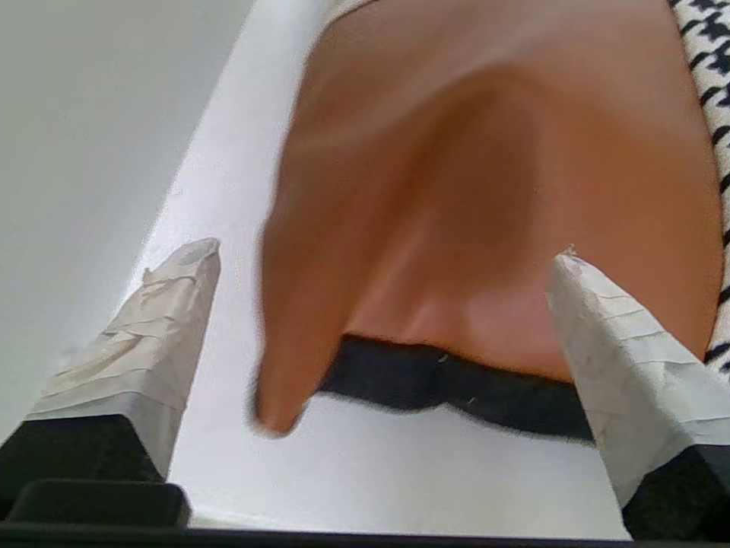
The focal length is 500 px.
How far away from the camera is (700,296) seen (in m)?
0.211

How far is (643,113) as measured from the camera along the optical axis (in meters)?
0.216

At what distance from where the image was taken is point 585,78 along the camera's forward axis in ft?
0.678

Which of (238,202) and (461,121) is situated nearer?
(461,121)

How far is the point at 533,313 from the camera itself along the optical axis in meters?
0.187

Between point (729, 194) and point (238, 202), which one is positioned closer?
point (729, 194)

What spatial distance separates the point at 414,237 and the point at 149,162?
146 millimetres

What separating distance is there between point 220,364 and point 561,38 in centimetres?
22.5

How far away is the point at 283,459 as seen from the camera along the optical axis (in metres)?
0.248

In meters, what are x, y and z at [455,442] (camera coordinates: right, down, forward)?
(0.047, 0.088, 0.261)

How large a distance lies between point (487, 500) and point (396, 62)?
212mm

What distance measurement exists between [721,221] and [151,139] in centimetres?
26.7

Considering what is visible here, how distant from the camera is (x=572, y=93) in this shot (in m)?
0.199

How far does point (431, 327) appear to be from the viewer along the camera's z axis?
0.190 metres

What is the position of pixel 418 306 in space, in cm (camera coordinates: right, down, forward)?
(2.0, 1.2, 19.1)

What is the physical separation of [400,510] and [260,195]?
0.208m

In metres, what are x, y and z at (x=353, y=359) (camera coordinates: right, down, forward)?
(-0.005, 0.032, 0.187)

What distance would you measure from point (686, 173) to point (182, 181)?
24.9 cm

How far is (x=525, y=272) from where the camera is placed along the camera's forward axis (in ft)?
0.619

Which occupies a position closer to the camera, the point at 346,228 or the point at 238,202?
the point at 346,228

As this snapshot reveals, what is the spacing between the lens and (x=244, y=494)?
0.783 ft
